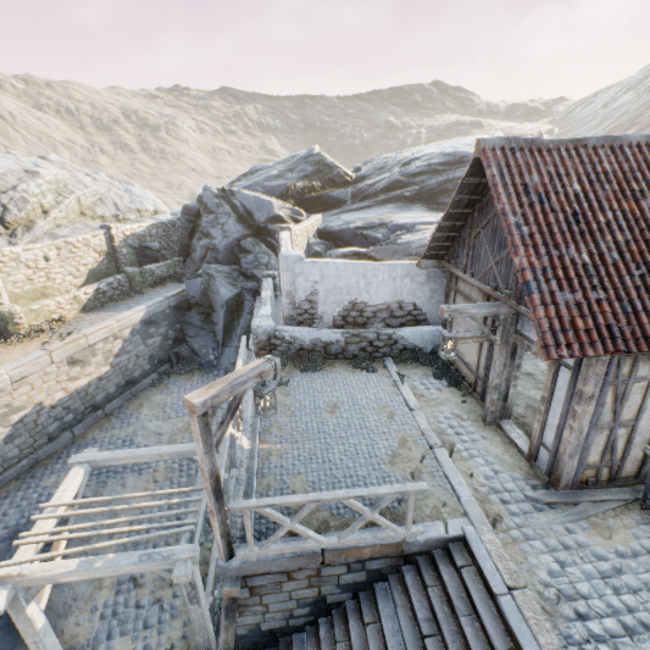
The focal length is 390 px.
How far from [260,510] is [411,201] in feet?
70.0

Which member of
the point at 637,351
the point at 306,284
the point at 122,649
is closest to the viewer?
the point at 637,351

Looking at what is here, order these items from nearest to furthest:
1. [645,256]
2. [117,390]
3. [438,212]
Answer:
[645,256]
[117,390]
[438,212]

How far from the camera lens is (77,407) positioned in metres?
14.6

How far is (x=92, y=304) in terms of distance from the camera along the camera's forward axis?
17749mm

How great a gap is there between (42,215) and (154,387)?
12.3 meters

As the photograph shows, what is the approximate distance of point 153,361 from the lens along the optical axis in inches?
712

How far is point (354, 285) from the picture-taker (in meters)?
12.0

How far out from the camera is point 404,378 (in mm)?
11164

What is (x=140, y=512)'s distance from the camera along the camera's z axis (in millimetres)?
11053

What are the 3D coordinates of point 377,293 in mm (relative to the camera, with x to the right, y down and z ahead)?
(1629, -960, 12080)

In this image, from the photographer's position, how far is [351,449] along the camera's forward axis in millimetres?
8400

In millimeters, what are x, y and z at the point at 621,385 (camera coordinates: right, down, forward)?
(4888, 1012, 6279)

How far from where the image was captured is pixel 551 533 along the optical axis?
6272 millimetres

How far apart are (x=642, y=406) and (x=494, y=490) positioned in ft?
9.48

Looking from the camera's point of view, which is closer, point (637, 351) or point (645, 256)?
point (637, 351)

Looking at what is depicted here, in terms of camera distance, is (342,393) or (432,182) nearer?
(342,393)

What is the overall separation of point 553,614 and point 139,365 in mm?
16751

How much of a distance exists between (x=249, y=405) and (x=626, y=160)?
31.7ft

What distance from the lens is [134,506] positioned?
739cm

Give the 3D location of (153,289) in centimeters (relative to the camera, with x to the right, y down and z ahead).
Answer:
(-878, -177, 2028)

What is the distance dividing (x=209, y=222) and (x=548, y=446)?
18426 millimetres

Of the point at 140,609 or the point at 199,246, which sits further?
the point at 199,246
